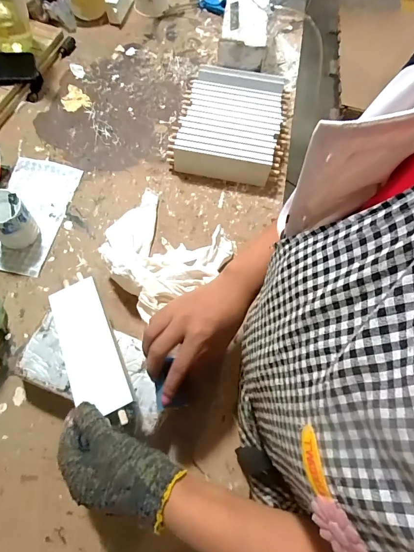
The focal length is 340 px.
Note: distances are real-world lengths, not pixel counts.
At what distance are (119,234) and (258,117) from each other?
0.347 m

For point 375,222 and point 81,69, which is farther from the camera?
point 81,69

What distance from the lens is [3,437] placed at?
0.462m

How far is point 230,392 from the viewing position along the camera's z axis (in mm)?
499

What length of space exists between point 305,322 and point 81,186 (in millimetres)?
518

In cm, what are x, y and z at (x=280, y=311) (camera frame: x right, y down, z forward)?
(6.3, 3.0, 29.9)

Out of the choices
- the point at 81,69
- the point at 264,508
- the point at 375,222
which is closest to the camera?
the point at 375,222

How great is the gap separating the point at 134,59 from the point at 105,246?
579 mm

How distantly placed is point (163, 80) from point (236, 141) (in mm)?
302

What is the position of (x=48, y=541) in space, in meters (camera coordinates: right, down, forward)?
(-0.192, 0.319, 0.426)

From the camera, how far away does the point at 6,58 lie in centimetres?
69.8

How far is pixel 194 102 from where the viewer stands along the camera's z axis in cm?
64.6

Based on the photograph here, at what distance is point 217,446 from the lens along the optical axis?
0.474m

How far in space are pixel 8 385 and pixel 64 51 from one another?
0.767 meters

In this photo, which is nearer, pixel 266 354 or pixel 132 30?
pixel 266 354

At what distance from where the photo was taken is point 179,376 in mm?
372

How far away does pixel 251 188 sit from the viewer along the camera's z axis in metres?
0.648

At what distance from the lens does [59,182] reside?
628mm

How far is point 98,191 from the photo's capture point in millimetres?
621

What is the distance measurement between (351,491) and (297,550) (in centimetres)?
16.1

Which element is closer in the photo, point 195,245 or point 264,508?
point 264,508

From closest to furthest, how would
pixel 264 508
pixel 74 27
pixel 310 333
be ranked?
pixel 310 333
pixel 264 508
pixel 74 27

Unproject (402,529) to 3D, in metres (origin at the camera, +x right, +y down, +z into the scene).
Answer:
(0.096, 0.125, 0.179)
